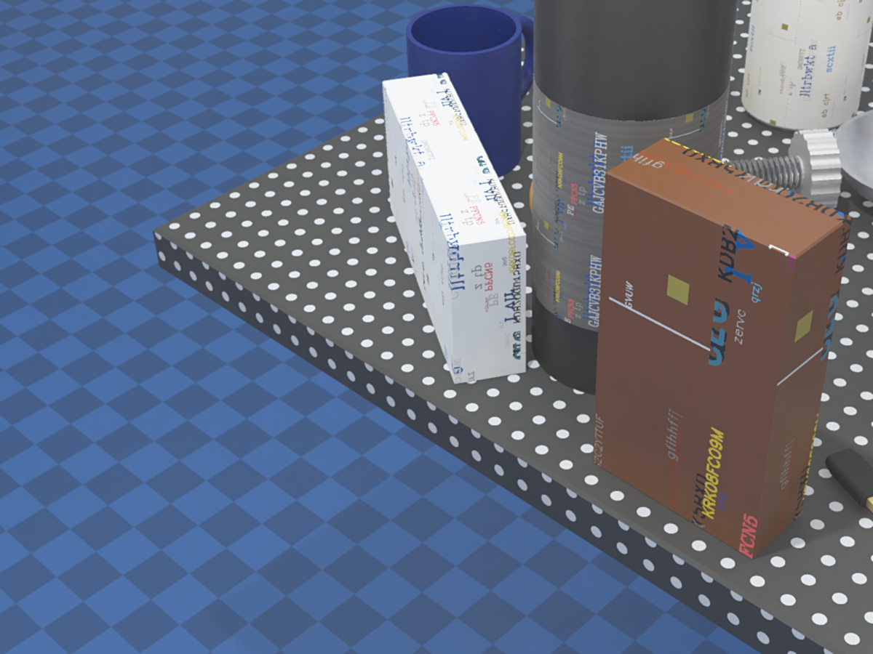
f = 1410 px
The box at (714, 338) or the mug at (479, 71), farther from camera?
The mug is the more distant one.
Does pixel (838, 365) fall at a range of less than 10 inches from the camera?
No.
depth from camera for pixel (852, 65)
Roughly 34.1 inches from the viewpoint.
Tell me how far into the scene pixel (289, 519) sits, measured from the camera.
61.3 inches or so.
